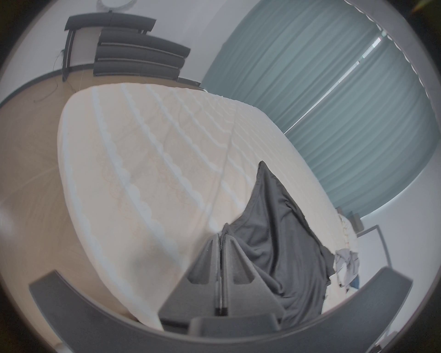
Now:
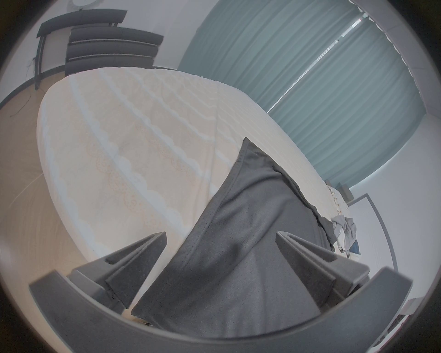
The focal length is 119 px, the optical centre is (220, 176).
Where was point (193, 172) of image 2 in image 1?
[195, 205]
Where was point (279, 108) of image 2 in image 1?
[298, 129]
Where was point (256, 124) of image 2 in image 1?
[270, 149]
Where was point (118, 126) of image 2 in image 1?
[133, 152]
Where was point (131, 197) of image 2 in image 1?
[137, 223]
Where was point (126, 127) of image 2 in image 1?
[139, 153]
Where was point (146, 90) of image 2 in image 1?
[164, 112]
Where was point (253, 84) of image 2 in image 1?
[273, 103]
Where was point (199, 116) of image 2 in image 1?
[212, 143]
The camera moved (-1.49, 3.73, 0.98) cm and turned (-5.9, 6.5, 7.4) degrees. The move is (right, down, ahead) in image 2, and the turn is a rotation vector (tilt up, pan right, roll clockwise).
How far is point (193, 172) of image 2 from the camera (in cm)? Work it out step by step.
In image 1: (195, 205)
Lens distortion: small
Corrected for the turn = (195, 205) rotated by (5.9, -6.5, -7.4) degrees = (184, 197)
Disparity in y = 197 - 172 = 25 px
Pixels from centre = 197 - 176 = 21 px
Depth = (focal length * move down - pixels from centre * move ahead) / disparity = (119 * 3.73 - 21 * 0.98) / 25 = (443.87 - 20.58) / 25 = 423.29 / 25 = 16.9 cm
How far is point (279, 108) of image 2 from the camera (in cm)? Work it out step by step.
In image 1: (298, 129)
Lens distortion: too large to triangulate
Estimated depth ~ 129.2 cm
